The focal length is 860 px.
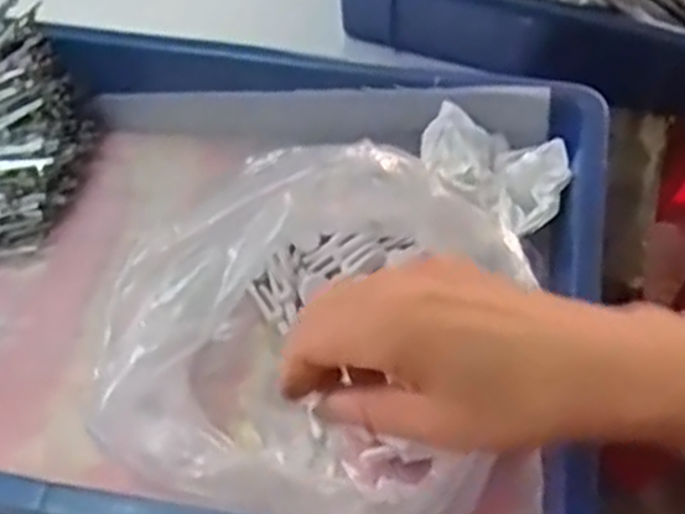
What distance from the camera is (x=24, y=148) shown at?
1.627 ft

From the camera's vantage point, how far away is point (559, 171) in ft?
1.508

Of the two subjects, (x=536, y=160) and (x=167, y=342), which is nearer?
(x=167, y=342)

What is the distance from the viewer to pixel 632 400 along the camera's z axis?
292 mm

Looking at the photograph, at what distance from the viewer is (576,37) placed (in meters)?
0.557

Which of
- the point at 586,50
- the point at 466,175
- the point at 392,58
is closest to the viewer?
the point at 466,175

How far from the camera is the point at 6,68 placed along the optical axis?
1.643 ft

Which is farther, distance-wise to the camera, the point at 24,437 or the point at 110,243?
the point at 110,243

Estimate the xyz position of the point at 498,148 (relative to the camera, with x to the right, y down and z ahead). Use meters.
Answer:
(0.090, -0.063, 0.497)

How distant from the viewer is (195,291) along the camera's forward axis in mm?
394

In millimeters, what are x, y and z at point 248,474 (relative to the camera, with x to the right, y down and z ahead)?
(-39, 91, 357)

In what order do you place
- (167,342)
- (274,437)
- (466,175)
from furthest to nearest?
(466,175)
(274,437)
(167,342)

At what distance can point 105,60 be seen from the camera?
516 mm

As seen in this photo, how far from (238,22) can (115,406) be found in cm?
41.2

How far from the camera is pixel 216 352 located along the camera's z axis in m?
0.465

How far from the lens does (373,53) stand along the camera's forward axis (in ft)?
2.067

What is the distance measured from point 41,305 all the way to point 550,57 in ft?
1.183

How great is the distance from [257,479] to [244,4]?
462 mm

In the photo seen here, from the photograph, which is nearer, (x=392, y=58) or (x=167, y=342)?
(x=167, y=342)

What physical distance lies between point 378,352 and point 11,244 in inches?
11.45

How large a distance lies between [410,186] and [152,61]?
0.205 m

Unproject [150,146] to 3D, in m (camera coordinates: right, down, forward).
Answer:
(-0.125, -0.072, 0.555)

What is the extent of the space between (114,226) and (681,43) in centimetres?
36.4
